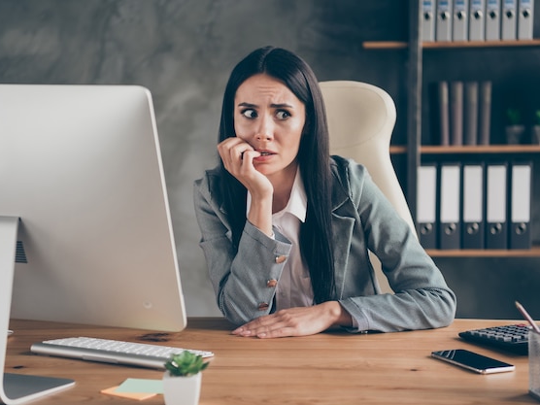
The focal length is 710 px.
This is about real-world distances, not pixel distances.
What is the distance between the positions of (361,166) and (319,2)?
168 centimetres

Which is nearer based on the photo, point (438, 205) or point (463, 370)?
point (463, 370)

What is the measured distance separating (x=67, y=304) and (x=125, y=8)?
7.95 ft

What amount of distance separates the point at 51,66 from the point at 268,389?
2661 mm

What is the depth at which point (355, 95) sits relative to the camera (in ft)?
6.20

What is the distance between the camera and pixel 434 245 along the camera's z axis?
279 centimetres

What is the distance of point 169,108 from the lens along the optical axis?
3.22 m

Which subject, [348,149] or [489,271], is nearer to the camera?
[348,149]

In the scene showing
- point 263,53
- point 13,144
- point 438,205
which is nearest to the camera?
point 13,144

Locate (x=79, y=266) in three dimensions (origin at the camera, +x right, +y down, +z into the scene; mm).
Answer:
(-269, 90, 999)

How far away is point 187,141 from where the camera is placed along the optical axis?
3230 millimetres

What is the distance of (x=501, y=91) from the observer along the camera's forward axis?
3.07 m

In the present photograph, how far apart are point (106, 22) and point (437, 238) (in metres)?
1.76

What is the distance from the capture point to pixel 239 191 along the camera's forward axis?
5.33 ft

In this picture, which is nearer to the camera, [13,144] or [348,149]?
[13,144]

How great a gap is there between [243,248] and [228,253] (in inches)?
3.7

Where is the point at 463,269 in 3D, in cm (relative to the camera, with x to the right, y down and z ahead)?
(87, 30, 316)

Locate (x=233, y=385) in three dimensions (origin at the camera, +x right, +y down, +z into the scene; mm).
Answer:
(-49, 247, 957)

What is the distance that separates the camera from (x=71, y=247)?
0.97 meters

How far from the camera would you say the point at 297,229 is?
1.64 meters

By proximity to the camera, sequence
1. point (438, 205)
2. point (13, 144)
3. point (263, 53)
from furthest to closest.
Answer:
point (438, 205) > point (263, 53) > point (13, 144)

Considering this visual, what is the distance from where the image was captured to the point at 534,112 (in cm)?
306

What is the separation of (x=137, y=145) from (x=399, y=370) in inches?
19.7
